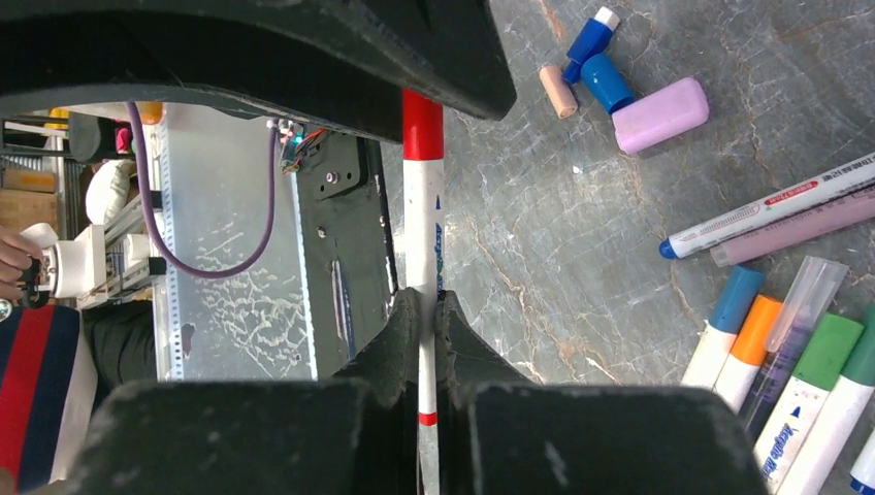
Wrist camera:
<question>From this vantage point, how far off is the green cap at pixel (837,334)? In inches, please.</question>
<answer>Roughly 7 in from the viewpoint.</answer>
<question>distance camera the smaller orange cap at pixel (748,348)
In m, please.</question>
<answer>I'd estimate 0.20 m.</answer>
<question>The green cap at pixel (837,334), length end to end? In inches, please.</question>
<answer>Probably 1 in.</answer>
